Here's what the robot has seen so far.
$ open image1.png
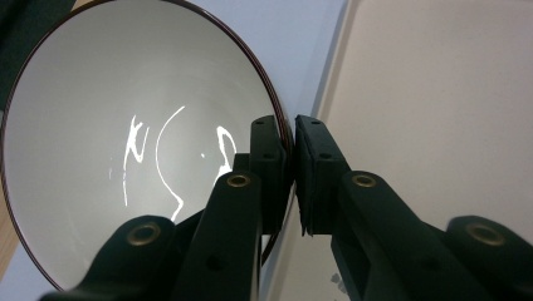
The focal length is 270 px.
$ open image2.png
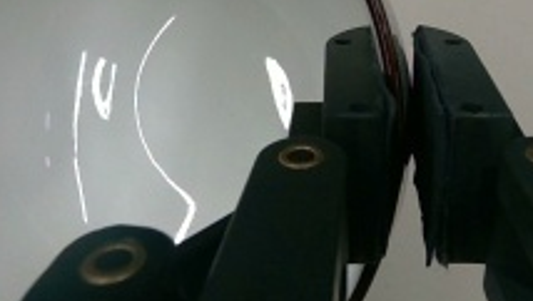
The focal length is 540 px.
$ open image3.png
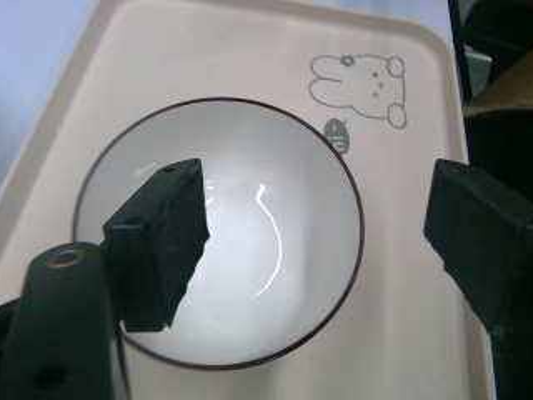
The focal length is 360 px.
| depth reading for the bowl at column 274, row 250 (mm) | 205 |
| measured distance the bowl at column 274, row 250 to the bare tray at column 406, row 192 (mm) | 94 |
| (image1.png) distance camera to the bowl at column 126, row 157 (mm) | 154 |
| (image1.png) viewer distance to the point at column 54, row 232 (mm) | 133 |
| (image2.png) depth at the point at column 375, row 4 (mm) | 102 |
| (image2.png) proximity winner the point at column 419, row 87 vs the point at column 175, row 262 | point at column 175, row 262 |
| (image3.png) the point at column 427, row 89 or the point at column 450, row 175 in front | point at column 450, row 175 |
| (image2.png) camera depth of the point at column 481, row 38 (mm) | 230 |
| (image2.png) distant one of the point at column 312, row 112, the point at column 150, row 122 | point at column 150, row 122 |
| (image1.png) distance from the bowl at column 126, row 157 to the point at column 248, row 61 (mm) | 92 |
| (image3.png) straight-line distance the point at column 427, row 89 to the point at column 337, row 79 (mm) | 68 |
